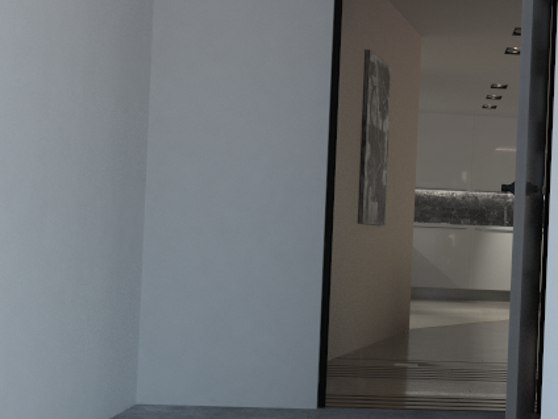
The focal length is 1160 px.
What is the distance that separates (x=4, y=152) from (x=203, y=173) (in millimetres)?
1704

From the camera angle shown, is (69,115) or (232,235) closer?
(69,115)

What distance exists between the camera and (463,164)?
15613mm

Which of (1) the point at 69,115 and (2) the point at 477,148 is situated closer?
(1) the point at 69,115

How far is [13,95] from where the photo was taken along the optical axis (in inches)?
143

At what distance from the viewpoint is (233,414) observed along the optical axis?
4.96 m

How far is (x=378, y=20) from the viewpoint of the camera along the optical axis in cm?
822

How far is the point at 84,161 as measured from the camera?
14.3 feet

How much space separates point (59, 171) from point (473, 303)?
1084 cm

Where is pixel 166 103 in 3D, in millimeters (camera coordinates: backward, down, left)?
(-5249, -456, 466)

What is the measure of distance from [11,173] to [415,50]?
6430 mm

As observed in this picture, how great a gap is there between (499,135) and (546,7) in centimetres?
1090

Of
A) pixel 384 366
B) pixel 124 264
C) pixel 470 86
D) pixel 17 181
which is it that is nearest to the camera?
pixel 17 181

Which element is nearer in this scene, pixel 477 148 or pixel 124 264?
pixel 124 264

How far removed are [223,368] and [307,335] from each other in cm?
39

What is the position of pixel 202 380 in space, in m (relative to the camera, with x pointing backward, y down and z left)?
(-5.20, 0.74, 0.32)

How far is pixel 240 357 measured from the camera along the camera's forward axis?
5.18 m

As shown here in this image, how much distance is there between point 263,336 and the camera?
5169mm

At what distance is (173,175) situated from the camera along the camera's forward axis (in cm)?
524

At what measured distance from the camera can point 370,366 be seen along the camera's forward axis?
6.86 meters

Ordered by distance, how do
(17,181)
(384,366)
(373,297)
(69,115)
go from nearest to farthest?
(17,181), (69,115), (384,366), (373,297)

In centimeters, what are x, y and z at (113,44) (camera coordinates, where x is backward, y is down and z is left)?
(-467, -63, 60)

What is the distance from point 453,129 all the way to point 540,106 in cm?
1106
